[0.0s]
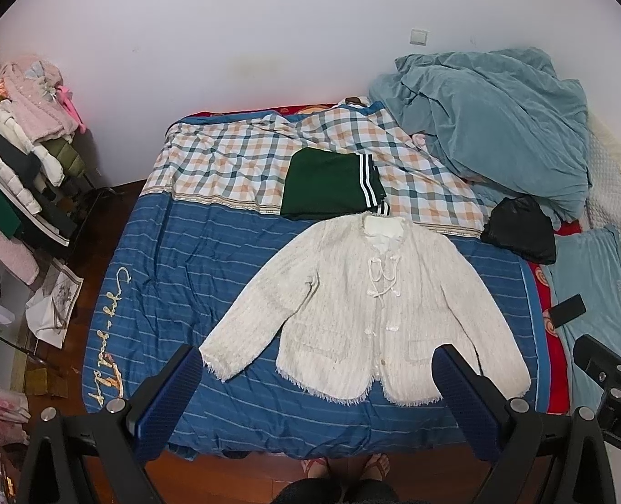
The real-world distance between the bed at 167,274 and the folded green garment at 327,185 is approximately 647 mm.
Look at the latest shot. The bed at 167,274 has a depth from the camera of 891 mm.
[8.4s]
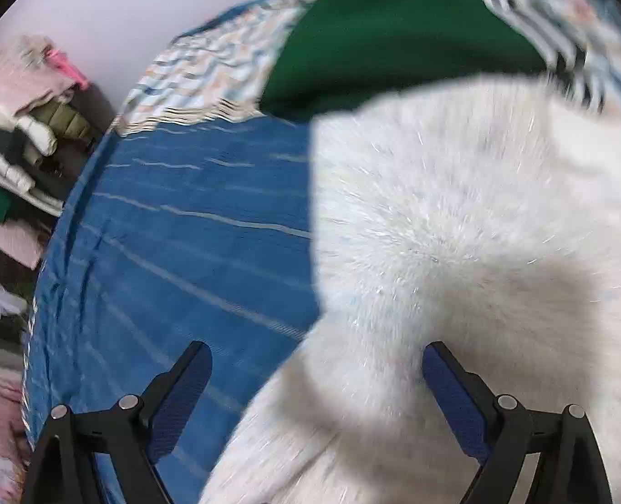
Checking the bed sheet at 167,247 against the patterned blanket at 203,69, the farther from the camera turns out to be the patterned blanket.
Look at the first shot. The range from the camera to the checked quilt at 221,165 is 1182 mm.
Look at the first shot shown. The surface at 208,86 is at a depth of 1264 mm.
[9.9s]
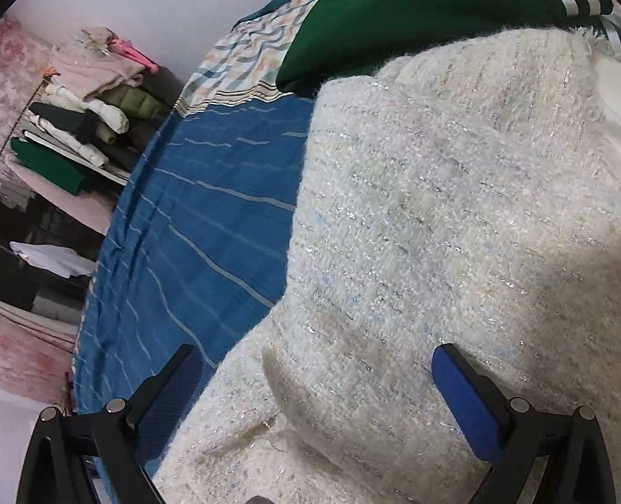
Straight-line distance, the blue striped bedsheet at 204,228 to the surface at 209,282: 68 mm.
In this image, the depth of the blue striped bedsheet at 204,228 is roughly 273 mm.
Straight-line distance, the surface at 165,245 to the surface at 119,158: 1238 mm.
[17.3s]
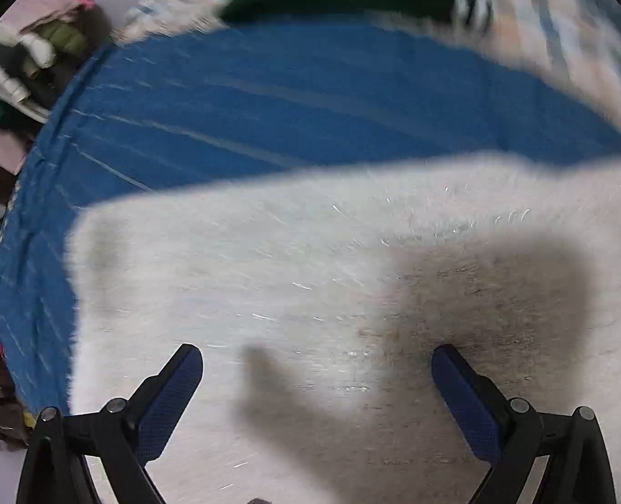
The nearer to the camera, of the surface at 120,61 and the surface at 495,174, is the surface at 495,174.
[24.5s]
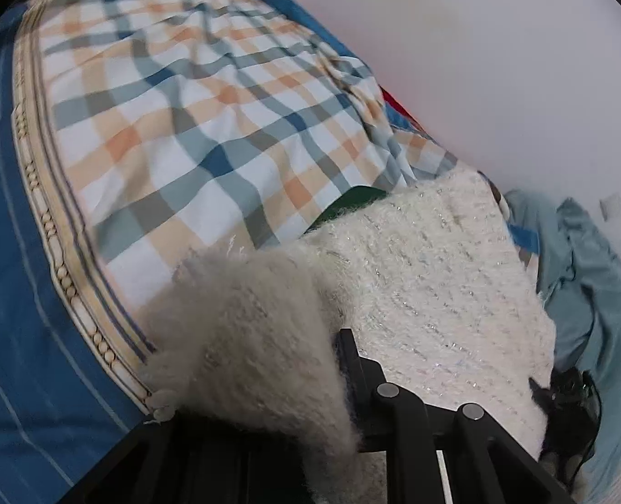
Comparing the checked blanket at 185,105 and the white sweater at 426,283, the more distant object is the checked blanket.
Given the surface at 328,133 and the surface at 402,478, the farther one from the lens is the surface at 328,133.
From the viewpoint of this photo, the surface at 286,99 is 293 mm away.
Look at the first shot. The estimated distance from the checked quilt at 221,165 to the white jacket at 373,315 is 911 mm.
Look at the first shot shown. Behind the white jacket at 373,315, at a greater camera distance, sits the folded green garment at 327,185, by 199 mm.
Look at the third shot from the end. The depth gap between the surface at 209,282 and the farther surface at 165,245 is 92 mm.
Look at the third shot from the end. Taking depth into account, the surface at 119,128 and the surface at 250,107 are 1177 mm apart.
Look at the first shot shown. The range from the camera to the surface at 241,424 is 622 mm.
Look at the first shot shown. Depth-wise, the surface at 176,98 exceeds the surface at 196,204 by 223 mm.
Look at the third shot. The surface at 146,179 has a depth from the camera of 535 mm.
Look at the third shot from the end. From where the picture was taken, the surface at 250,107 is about 348 mm away.
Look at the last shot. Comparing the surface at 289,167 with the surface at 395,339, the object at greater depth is the surface at 289,167.
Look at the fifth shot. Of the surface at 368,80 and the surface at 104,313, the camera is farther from the surface at 368,80.
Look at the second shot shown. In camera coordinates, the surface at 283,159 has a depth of 239 mm.
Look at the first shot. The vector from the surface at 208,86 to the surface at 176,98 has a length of 207 mm.
